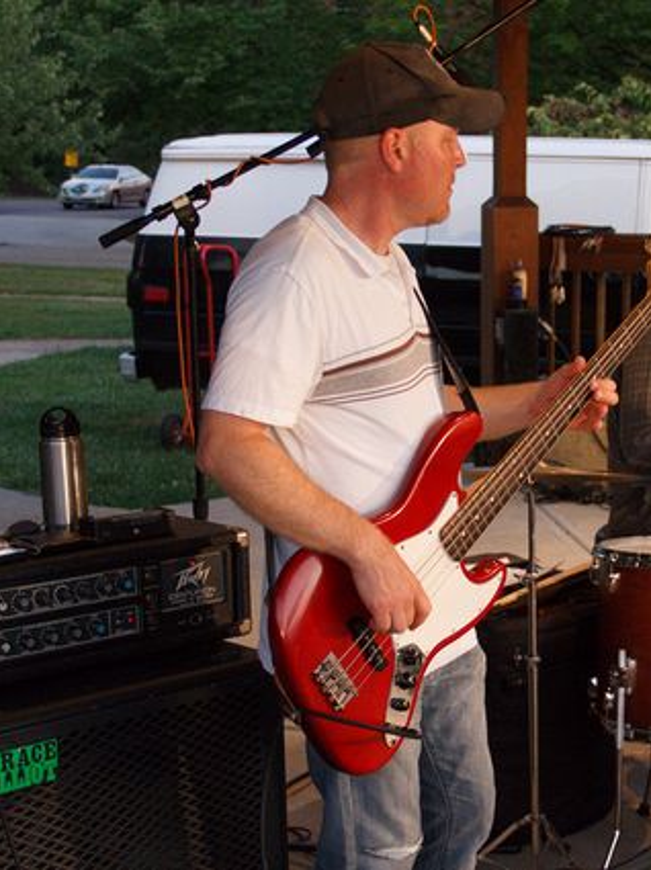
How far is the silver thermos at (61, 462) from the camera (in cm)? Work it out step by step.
Edge pixels: (60, 405), (66, 534)
True size parallel to the image plane ≈ 30.3 cm
Size in pixels = √((66 − 60)² + (534 − 405)²) = 129 px
Focal length ≈ 1530 px
Distance = focal length × true size / size in pixels = 1530 × 30.3 / 129 = 359.4 cm
